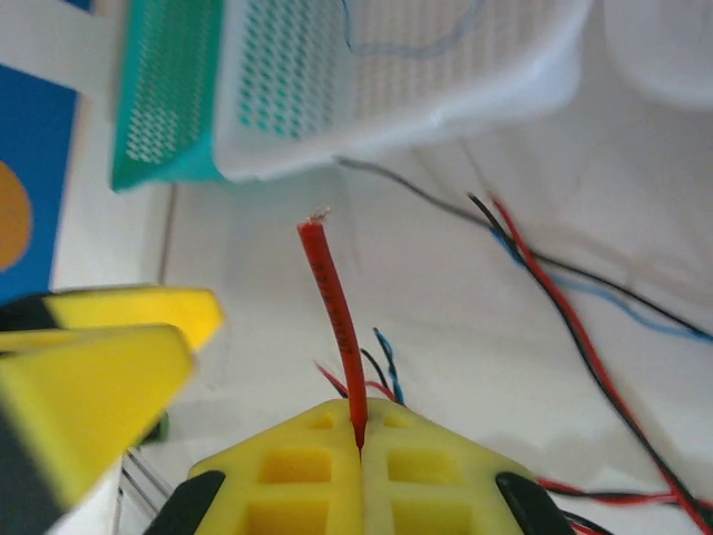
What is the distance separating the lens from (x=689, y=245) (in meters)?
0.203

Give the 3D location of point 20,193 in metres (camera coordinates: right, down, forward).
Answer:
(-0.425, -0.094, 0.552)

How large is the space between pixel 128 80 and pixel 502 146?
469 millimetres

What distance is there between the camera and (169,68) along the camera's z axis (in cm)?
55.6

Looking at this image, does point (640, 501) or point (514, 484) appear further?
point (640, 501)

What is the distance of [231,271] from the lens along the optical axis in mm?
499

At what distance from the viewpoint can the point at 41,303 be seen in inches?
6.36

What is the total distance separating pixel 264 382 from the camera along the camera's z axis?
0.429 meters

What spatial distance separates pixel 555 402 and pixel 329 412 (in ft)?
0.641

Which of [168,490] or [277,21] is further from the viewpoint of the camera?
[168,490]

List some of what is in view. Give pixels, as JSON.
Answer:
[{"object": "red cable", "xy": [332, 294]}]

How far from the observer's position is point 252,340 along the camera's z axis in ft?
1.481

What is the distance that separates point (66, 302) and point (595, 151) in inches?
10.33

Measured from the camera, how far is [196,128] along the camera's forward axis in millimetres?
572

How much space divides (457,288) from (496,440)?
9.5 cm

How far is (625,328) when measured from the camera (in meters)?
0.217

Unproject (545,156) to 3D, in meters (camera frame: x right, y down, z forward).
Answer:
(0.113, -0.065, 0.257)

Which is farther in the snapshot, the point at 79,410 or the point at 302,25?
the point at 302,25
